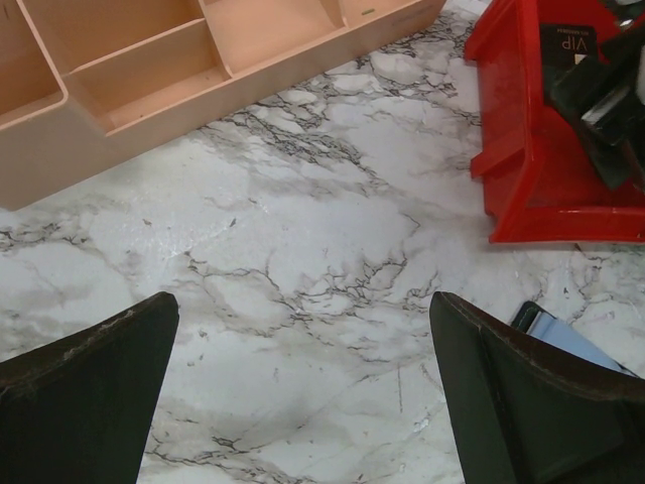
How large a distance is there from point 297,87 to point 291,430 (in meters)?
0.23

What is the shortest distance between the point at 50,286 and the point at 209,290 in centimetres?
9.9

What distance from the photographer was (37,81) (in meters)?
0.27

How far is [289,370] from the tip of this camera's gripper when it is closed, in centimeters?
15.0

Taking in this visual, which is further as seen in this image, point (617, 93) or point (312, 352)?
point (312, 352)

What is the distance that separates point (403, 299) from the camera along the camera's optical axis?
298mm

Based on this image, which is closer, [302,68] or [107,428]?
[107,428]

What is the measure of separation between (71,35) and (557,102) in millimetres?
261

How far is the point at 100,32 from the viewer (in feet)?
0.85

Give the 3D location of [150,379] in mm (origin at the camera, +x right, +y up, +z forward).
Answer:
(-49, -39, 124)

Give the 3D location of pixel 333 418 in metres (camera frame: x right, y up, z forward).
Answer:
(0.007, -0.116, 0.283)

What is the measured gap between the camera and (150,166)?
291mm

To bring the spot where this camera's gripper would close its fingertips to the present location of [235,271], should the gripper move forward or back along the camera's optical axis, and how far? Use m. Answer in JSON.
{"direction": "forward", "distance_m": 0.140}

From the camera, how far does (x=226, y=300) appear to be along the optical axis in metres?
0.29

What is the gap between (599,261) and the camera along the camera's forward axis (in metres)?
0.32

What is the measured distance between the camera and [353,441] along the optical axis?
0.929ft

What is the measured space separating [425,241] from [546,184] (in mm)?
103

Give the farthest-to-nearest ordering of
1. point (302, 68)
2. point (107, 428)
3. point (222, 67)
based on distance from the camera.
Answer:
point (302, 68)
point (222, 67)
point (107, 428)

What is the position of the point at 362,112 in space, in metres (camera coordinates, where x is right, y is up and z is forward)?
(0.028, 0.092, 0.311)

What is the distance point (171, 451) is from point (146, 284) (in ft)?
0.35

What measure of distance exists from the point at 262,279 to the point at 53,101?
180 mm

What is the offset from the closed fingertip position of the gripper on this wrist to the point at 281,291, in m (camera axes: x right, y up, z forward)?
(-0.021, -0.013, 0.141)

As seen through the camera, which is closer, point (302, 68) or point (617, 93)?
point (617, 93)

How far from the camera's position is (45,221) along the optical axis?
0.28 metres

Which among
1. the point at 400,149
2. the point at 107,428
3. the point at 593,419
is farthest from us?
the point at 400,149

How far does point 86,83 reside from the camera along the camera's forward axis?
0.24 meters

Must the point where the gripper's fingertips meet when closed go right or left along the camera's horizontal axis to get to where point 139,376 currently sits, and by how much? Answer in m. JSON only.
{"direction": "left", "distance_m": 0.043}
